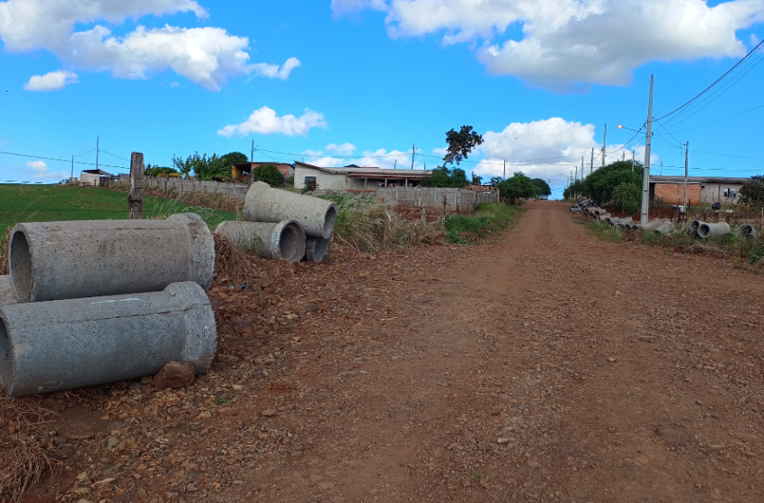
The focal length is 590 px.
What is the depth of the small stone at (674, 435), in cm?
386.4
